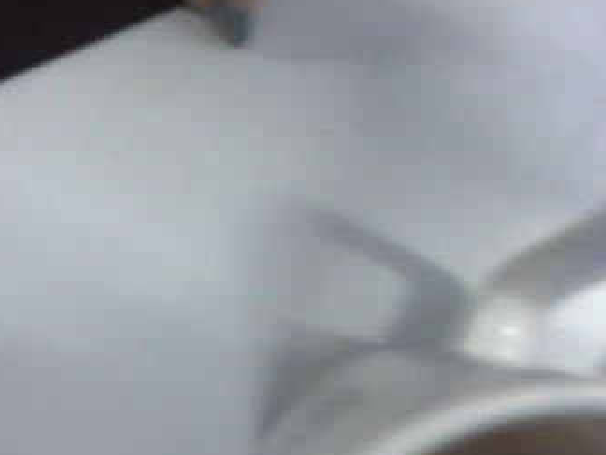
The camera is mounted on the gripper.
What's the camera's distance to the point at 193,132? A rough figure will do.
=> 20 cm
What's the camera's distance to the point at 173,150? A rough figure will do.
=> 20 cm
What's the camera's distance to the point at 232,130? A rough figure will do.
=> 20 cm
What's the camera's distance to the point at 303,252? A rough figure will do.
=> 20 cm
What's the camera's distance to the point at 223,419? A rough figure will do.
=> 20 cm
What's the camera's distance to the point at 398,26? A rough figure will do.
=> 20 cm
